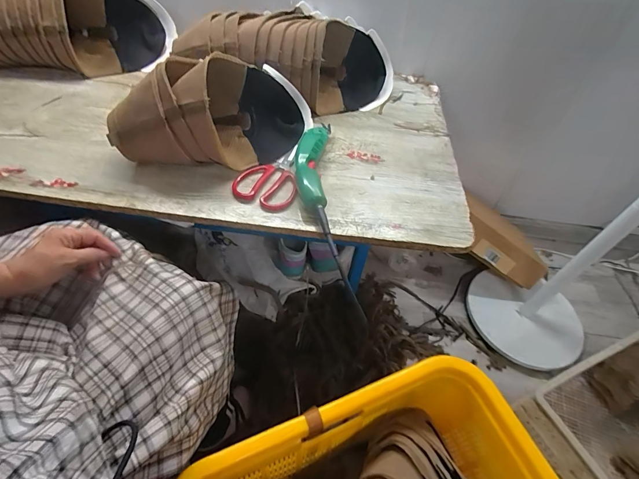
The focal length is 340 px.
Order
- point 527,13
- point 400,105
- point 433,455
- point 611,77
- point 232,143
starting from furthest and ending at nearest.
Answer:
point 611,77 → point 527,13 → point 400,105 → point 232,143 → point 433,455

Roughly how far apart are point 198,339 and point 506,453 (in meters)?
0.495

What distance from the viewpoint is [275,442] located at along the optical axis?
466mm

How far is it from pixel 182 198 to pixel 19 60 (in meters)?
0.605

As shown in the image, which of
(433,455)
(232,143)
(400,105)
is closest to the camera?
(433,455)

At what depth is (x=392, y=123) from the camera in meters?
0.781

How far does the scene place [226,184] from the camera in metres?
0.604

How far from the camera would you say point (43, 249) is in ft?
1.413

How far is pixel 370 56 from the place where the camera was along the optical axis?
2.628ft

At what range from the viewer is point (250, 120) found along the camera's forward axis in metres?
0.644

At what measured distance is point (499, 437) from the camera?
0.529 metres

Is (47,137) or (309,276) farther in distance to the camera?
(309,276)

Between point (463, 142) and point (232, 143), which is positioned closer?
point (232, 143)

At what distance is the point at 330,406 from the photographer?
497 millimetres

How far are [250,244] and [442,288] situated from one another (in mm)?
644

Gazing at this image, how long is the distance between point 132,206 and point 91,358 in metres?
0.237

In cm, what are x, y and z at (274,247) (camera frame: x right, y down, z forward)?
(-13.8, 2.5, 103.9)

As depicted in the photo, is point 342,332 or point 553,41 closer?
point 342,332

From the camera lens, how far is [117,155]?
62.7 centimetres

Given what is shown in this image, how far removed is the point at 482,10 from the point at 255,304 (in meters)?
1.055

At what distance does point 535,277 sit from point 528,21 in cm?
74.2

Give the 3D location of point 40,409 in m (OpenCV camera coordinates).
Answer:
(-0.212, 0.129, 0.260)

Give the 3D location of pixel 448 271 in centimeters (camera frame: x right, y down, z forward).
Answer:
(44.4, 11.1, 117.9)
